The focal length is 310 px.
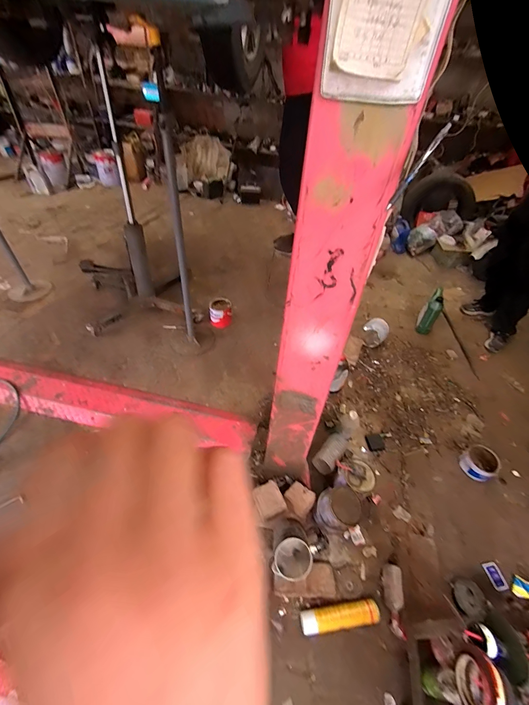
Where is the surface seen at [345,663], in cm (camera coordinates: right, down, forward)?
(27.7, 107.2, 107.2)

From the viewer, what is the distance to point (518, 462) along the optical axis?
1.610m

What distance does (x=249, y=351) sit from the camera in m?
2.049

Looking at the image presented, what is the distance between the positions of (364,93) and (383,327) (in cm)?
181.7

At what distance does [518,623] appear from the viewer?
62.9cm

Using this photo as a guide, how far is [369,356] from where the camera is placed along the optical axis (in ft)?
6.971

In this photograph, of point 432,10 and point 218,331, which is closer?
point 432,10

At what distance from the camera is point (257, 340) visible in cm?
208.3

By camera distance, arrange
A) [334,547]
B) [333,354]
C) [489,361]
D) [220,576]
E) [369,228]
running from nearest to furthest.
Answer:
[220,576] < [369,228] < [333,354] < [334,547] < [489,361]

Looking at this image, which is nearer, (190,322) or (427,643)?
(427,643)

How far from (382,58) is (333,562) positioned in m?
1.545

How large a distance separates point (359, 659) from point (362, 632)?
0.247 feet

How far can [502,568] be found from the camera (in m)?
1.280

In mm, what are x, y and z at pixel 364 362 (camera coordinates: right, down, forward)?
(670, 65, 2092)

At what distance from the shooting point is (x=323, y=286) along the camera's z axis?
29.34 inches

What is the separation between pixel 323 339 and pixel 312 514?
0.934 metres

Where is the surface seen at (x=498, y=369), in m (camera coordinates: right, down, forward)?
(1.549, 0.112, 2.060)

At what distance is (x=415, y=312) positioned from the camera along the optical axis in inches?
95.38

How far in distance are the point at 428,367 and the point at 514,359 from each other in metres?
0.624

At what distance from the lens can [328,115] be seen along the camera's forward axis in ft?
1.699

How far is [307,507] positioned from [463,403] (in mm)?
1189

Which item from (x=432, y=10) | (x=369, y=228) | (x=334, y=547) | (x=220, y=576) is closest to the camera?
(x=220, y=576)

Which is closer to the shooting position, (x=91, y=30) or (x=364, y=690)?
(x=364, y=690)
